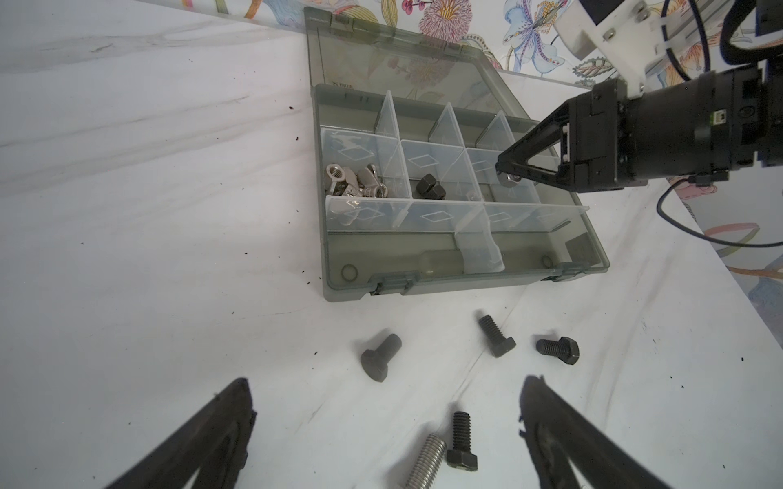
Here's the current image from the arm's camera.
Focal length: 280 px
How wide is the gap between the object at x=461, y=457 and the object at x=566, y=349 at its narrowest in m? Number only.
0.102

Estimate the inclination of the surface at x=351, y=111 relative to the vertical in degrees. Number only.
4

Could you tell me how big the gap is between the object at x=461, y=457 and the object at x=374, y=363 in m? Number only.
0.064

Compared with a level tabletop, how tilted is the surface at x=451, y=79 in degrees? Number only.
3

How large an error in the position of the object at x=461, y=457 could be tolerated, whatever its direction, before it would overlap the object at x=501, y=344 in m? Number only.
0.054

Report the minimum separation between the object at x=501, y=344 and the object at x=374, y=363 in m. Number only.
0.086

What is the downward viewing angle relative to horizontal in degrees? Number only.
59

